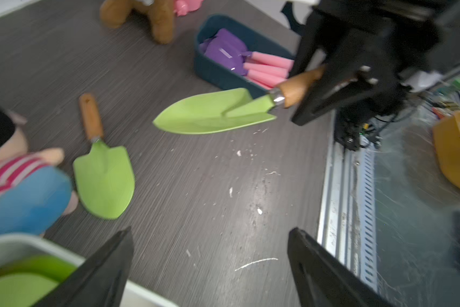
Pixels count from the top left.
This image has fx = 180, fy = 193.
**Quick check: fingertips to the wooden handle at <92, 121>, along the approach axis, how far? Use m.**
0.204

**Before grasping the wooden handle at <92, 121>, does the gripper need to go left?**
Yes

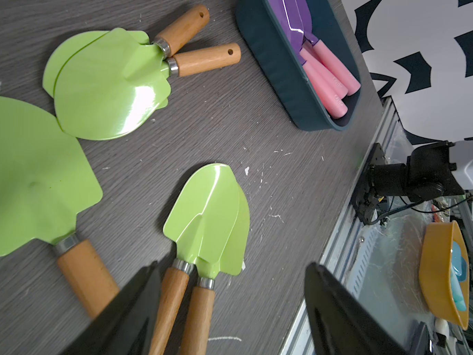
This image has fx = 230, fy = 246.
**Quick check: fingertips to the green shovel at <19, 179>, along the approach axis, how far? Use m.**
0.071

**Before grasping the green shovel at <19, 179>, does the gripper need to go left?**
Yes

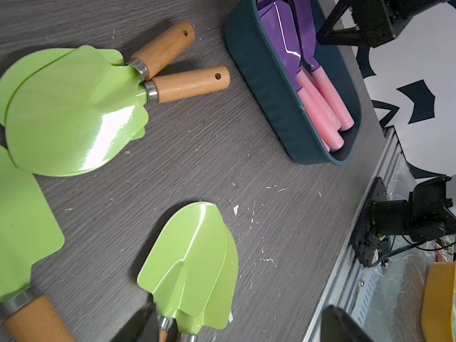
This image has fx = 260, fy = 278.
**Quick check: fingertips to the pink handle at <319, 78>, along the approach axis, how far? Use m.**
0.331

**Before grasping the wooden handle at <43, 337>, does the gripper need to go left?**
Yes

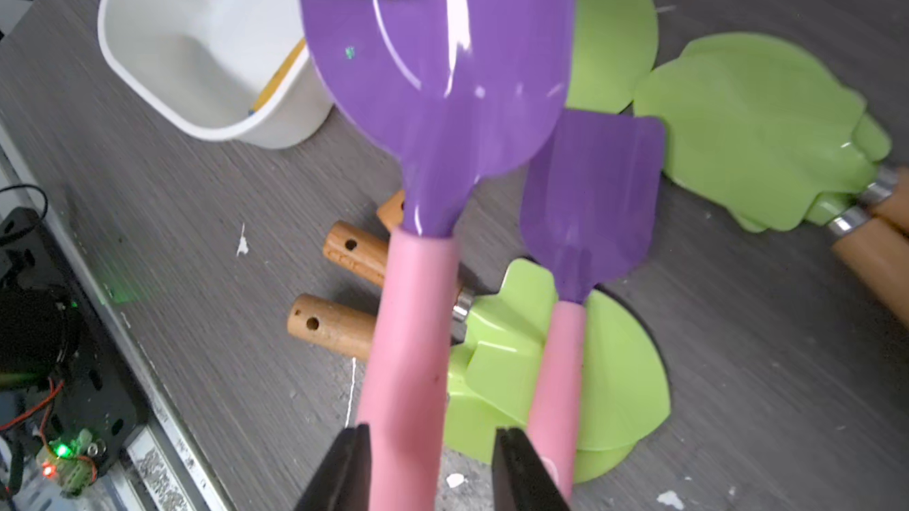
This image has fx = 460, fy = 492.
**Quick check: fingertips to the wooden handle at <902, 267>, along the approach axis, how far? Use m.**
0.095

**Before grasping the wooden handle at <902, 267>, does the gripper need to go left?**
No

